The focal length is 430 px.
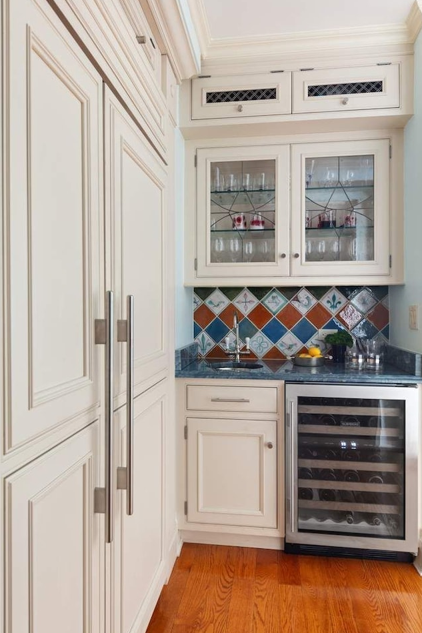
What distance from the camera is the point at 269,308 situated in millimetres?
2767

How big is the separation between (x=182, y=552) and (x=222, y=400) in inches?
31.0

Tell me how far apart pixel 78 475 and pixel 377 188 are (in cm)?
214

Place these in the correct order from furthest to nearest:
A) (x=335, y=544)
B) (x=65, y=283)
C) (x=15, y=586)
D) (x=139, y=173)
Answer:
(x=335, y=544) → (x=139, y=173) → (x=65, y=283) → (x=15, y=586)

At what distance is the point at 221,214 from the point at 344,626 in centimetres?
205

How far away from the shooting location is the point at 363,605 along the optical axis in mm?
1790

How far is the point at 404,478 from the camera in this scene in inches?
81.6

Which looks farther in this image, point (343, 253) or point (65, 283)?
point (343, 253)

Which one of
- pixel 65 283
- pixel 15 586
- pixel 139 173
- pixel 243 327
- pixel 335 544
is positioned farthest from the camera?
pixel 243 327

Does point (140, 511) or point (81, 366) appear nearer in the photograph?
point (81, 366)

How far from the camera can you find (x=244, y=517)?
219 cm

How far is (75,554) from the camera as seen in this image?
3.39 ft

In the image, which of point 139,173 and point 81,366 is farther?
point 139,173

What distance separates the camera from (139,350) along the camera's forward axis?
60.6 inches

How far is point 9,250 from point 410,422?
194 cm

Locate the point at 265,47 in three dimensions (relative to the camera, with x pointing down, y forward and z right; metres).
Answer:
(-1.42, 2.28, 0.28)

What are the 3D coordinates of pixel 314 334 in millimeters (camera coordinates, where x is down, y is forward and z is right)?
(116, 2728, 651)

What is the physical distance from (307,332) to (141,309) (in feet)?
4.81

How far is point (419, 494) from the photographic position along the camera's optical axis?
80.9 inches

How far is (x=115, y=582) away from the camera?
50.0 inches

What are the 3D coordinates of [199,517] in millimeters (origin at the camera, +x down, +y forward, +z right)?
(1032, 2223, -58)

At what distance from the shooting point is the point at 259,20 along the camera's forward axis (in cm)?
211

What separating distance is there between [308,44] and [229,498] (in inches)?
93.5
